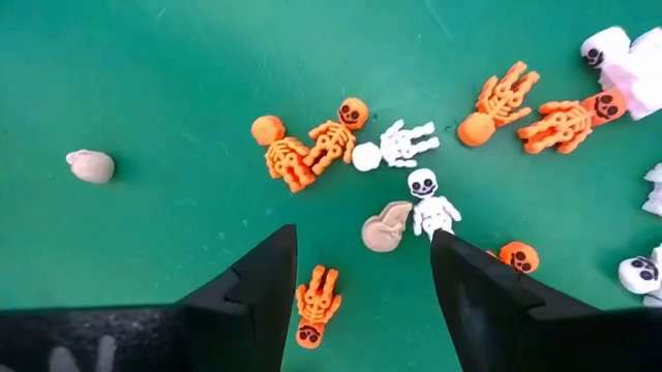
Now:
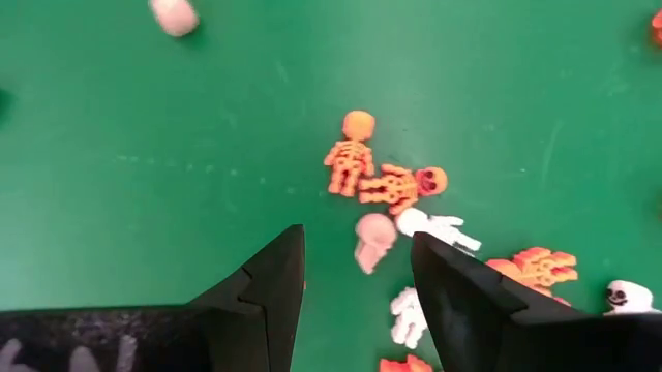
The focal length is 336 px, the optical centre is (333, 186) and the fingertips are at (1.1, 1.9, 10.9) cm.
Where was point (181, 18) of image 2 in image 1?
[99, 167]
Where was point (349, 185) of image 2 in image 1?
[300, 175]
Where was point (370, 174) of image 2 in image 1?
[305, 151]
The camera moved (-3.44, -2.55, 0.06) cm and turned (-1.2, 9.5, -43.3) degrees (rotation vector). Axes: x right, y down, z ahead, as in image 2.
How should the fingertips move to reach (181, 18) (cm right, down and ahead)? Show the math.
In image 1: (99, 167)
Lens distortion: small
Without the rotation = (99, 167) rotated by (1.2, -9.5, 43.3) degrees = (103, -41)
Shift in x = 103 - 181 = -78 px
Pixels from centre = 103 - 333 = -230 px
Depth = (focal length · move right - pixels from centre · move ahead) / shift = (336 · (-3.44) - (-230) · 0.06) / (-78) = (-1155.84 - (-13.8)) / (-78) = -1142.04 / (-78) = 14.6 cm
Right of the camera ≈ -6.7 cm
Down from the camera ≈ -7.4 cm
From the fingertips = (right, down, depth) - fingertips = (-6.7, -7.4, 14.6) - (1.1, 1.9, 10.9) = (-7.8, -9.3, 3.7) cm
Between the fingers? no
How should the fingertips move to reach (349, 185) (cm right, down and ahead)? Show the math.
In image 1: (300, 175)
Lens distortion: small
Without the rotation = (300, 175) rotated by (1.2, -9.5, 43.3) degrees = (267, 128)
Shift in x = 267 - 349 = -82 px
Pixels from centre = 267 - 333 = -66 px
Depth = (focal length · move right - pixels from centre · move ahead) / shift = (336 · (-3.44) - (-66) · 0.06) / (-82) = (-1155.84 - (-3.96)) / (-82) = -1151.88 / (-82) = 14.0 cm
Right of the camera = (x - centre x) · depth / focal length = (349 - 333) · 14.0 / 336 = 0.7 cm
Down from the camera = (y - centre y) · depth / focal length = (185 - 186) · 14.0 / 336 = 0.0 cm
From the fingertips = (right, down, depth) - fingertips = (0.7, 0.0, 14.0) - (1.1, 1.9, 10.9) = (-0.4, -1.9, 3.1) cm
Between the fingers? no
